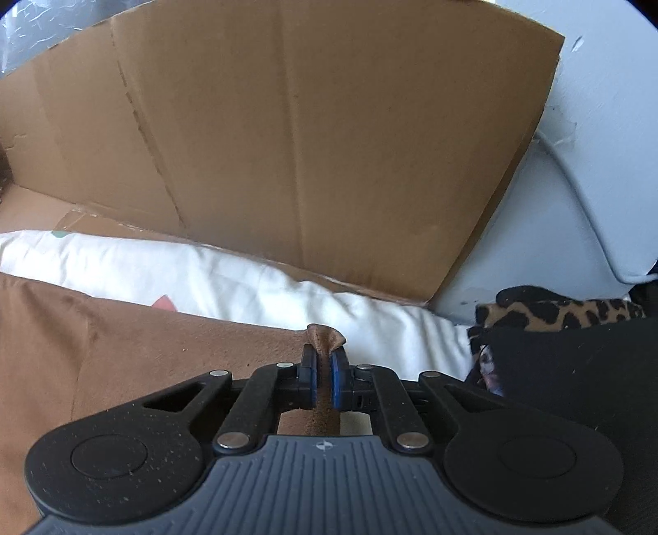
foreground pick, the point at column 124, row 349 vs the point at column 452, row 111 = the point at column 452, row 111
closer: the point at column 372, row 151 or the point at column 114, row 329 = the point at column 372, row 151
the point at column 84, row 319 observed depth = 7 inches
